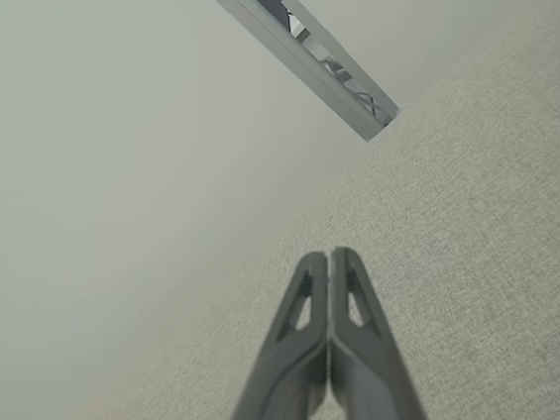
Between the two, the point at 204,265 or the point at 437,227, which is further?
the point at 204,265

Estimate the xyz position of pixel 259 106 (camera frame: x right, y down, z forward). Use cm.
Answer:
(-2.9, -15.1, 72.0)

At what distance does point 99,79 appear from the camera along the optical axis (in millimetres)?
710

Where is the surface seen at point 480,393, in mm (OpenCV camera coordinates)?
(78, 72, 182)

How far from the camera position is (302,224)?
0.43 metres

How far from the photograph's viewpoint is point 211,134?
74.2cm

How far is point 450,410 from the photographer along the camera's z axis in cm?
18.7

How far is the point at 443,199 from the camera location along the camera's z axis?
0.28 meters

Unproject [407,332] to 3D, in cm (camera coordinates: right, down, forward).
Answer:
(6.2, 6.0, 23.1)

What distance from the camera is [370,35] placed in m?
0.67

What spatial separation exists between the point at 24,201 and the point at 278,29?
0.48 metres

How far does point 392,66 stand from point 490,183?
0.48 m

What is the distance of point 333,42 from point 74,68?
35.9 cm

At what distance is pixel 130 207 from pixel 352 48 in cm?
42.4

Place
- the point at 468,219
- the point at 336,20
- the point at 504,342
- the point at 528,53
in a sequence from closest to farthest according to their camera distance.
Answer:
the point at 504,342 < the point at 468,219 < the point at 528,53 < the point at 336,20

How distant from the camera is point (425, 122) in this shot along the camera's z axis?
14.48 inches

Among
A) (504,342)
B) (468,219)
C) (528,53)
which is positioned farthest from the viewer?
(528,53)

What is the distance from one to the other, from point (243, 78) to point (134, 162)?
0.21 m

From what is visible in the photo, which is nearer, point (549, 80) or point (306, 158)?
point (549, 80)

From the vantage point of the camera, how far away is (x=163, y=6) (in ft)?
2.17

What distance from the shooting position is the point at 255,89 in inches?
27.91

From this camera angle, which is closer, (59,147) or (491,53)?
(491,53)

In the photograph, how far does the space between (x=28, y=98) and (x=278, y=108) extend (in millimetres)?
352
